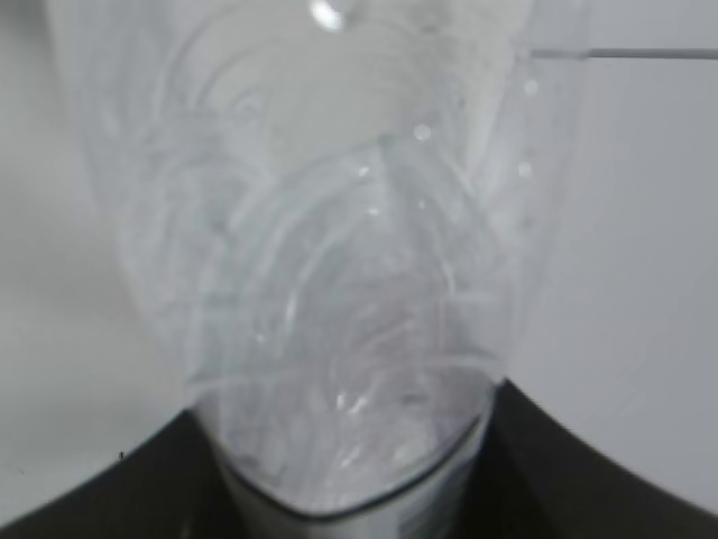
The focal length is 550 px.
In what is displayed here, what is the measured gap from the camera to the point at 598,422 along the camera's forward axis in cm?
33.0

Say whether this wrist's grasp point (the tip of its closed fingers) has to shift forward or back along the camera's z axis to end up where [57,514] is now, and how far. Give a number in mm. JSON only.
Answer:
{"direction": "back", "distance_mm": 60}

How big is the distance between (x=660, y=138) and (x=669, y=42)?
2.73 inches

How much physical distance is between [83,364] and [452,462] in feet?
0.552

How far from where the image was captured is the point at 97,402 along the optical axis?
0.728ft

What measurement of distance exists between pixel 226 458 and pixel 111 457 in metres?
0.187

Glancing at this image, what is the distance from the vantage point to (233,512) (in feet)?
0.262

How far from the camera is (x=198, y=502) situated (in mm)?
64

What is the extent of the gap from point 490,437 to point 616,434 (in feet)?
0.953

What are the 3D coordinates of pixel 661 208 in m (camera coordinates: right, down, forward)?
(0.188, -0.026, 0.348)

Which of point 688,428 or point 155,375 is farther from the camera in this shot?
point 688,428

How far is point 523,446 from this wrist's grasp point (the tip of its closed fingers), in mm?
52

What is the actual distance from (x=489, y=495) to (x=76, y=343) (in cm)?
18.4

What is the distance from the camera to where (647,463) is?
312 mm

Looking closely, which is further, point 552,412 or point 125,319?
point 552,412

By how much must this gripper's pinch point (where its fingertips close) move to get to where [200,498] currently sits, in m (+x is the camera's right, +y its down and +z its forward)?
(-0.018, 0.004, -0.056)

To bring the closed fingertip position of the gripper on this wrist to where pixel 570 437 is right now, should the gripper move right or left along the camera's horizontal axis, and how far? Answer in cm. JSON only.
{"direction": "right", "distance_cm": 3.1}

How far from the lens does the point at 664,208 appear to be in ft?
1.140

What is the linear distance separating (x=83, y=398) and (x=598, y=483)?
0.674 ft

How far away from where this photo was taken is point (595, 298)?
0.347m

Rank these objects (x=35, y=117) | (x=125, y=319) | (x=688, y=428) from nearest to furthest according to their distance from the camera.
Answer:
(x=35, y=117) < (x=125, y=319) < (x=688, y=428)

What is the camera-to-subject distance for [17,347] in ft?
0.634

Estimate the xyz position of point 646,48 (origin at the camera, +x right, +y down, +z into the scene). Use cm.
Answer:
(19.3, -13.5, 37.6)

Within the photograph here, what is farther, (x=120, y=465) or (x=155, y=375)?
(x=155, y=375)

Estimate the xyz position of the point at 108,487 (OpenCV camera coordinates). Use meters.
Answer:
(-0.030, 0.029, 0.067)

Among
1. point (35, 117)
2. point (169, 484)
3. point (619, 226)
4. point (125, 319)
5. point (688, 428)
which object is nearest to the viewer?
point (169, 484)

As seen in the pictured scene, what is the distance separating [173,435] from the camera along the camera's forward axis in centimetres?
8.0
